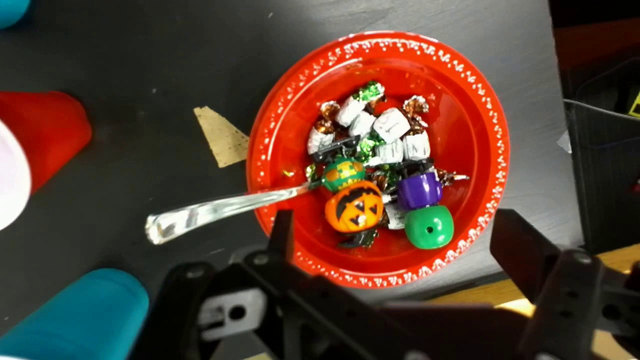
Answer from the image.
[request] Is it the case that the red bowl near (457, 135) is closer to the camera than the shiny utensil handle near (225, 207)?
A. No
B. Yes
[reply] A
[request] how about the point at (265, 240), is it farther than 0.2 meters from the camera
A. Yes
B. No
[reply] A
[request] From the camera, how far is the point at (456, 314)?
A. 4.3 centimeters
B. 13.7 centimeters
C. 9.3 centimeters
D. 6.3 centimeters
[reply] C
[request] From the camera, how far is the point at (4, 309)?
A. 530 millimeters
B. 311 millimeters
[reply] B
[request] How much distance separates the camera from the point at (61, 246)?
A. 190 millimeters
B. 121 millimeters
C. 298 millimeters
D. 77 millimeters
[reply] C
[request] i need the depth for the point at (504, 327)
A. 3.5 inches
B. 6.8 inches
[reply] A
